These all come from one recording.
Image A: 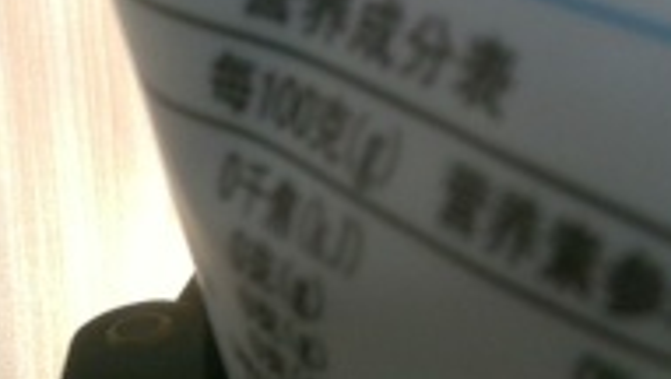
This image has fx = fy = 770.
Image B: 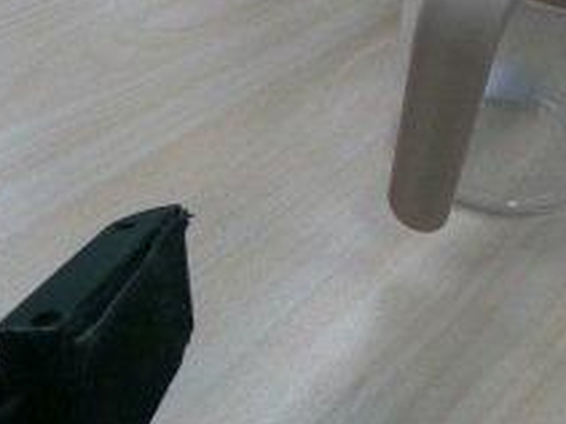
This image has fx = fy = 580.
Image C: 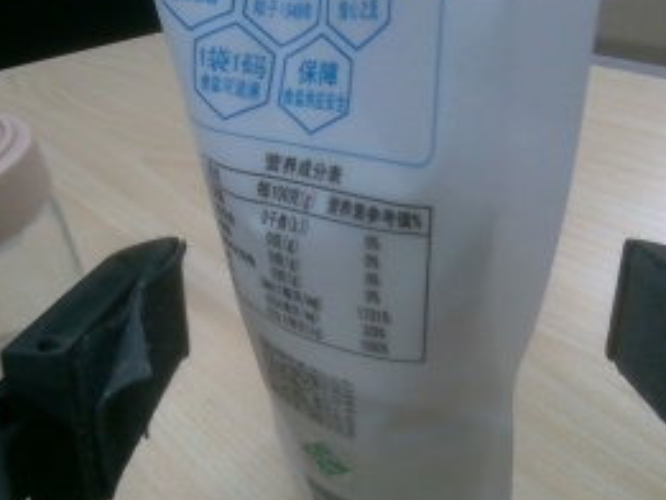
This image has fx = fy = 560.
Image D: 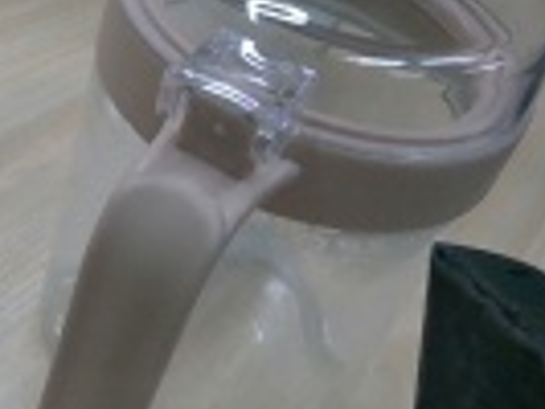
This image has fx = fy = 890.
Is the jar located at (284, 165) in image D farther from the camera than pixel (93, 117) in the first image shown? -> No
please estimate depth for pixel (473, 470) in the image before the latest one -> ~101 mm
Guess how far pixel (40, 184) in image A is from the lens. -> ~183 mm
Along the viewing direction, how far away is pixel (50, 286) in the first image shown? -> ~178 mm
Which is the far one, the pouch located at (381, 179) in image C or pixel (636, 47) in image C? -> Pixel (636, 47) in image C
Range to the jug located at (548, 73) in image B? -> ~142 mm
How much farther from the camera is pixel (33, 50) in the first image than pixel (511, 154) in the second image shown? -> 27 mm
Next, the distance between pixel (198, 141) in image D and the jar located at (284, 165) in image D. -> ~16 mm
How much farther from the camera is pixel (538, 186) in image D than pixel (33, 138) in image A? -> 146 mm
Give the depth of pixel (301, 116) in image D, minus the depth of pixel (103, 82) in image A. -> -72 mm
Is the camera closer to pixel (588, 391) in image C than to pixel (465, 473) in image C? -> No
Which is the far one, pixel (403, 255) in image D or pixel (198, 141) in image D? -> Pixel (403, 255) in image D
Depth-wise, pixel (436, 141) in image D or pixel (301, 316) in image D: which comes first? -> Pixel (436, 141) in image D
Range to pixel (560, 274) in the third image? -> ~238 mm
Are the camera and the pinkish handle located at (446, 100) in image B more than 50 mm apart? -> Yes
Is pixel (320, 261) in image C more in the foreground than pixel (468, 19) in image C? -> No
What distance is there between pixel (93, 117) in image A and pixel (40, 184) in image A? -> ~25 mm
